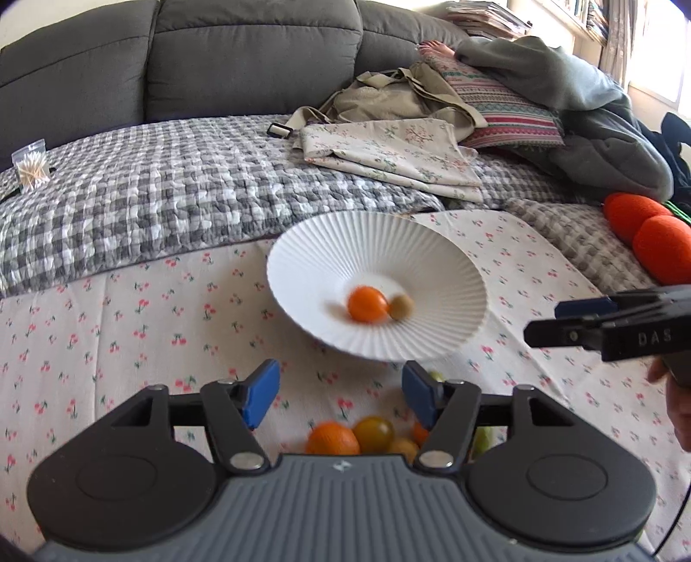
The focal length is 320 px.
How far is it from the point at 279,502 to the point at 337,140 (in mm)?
553

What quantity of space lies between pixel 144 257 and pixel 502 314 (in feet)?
1.356

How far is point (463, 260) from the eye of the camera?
1.094 ft

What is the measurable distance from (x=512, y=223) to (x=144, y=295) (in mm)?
524

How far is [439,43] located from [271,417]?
113.5cm

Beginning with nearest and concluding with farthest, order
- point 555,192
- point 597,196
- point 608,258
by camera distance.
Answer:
point 608,258 < point 597,196 < point 555,192

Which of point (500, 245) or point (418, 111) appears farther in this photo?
point (418, 111)

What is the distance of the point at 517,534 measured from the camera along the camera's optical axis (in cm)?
3.7

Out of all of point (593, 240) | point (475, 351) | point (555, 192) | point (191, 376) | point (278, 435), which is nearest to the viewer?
point (278, 435)

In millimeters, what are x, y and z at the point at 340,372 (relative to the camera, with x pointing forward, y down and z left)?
(258, 67, 1)

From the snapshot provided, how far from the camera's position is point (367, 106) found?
626mm

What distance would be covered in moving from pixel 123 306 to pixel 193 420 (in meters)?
0.261

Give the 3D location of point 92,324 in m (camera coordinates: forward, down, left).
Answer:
(0.253, 0.034, 0.252)

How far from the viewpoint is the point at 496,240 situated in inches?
17.09

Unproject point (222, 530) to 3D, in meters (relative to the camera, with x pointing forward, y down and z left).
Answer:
(0.040, 0.040, 0.020)

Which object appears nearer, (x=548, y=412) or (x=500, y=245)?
(x=548, y=412)

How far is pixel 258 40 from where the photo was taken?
0.623 meters

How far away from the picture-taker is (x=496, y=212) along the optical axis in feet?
1.574

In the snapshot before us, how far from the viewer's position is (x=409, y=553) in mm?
37

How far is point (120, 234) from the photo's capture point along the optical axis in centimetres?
30.5

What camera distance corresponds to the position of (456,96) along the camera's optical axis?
1.966 feet

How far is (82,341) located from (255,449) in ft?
0.949

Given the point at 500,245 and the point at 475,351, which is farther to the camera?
the point at 500,245
